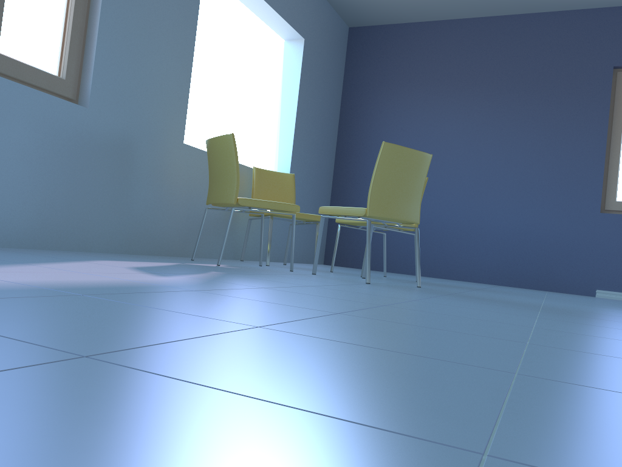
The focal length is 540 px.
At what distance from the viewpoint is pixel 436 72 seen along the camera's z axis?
5.24m

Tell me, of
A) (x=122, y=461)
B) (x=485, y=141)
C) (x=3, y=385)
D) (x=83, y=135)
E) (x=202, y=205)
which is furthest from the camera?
(x=485, y=141)

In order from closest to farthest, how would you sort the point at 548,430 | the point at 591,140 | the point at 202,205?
the point at 548,430, the point at 202,205, the point at 591,140

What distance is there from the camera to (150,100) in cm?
307

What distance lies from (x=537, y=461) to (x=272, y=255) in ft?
13.8

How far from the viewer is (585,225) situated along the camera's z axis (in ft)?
15.1

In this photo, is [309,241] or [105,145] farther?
[309,241]

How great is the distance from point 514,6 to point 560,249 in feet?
7.22

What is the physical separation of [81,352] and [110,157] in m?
2.47

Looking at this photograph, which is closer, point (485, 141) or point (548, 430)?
point (548, 430)

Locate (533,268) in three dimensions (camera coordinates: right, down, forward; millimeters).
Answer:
(1964, 308, 4753)

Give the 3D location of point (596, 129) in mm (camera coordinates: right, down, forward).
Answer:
(2452, -896, 4631)

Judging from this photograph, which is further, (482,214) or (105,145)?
(482,214)

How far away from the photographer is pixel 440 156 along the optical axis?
5.16m

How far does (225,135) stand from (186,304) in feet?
6.34

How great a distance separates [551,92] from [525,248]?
4.63 feet

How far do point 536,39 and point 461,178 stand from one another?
1.40 meters

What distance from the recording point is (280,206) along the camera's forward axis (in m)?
2.99

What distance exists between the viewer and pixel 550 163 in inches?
187

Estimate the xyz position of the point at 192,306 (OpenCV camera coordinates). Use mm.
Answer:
(-227, 140, 1029)

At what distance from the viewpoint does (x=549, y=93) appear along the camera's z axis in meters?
4.81

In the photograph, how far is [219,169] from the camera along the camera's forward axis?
296 cm

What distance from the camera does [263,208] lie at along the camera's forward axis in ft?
9.80
